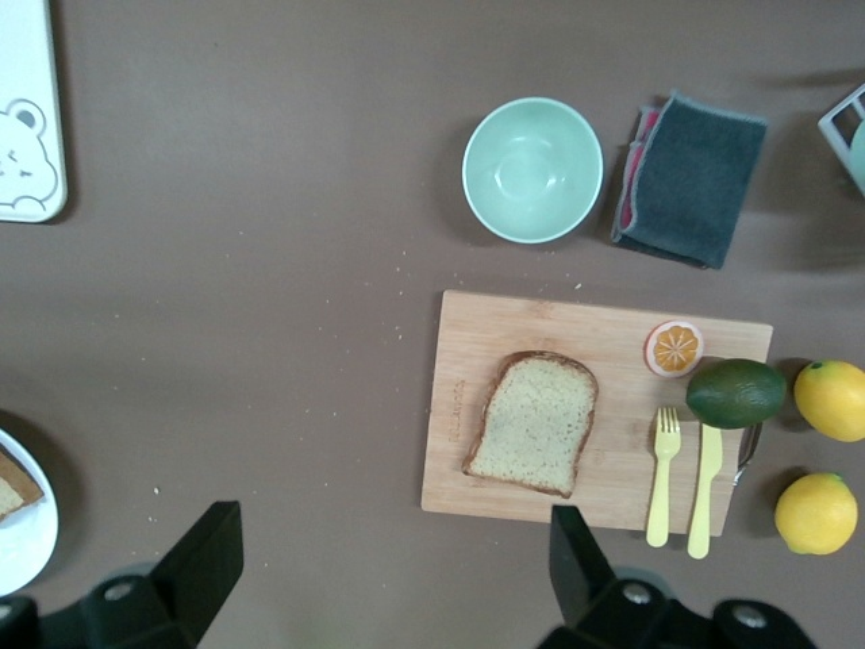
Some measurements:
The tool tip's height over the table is 36.9 cm.
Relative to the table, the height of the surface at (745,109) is 0.0 cm.
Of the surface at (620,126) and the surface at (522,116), the surface at (522,116) is higher.
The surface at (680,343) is 1.9 cm above the table.
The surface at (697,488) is 1.7 cm above the table.
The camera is 51.6 cm above the table.
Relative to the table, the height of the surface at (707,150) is 1.8 cm.
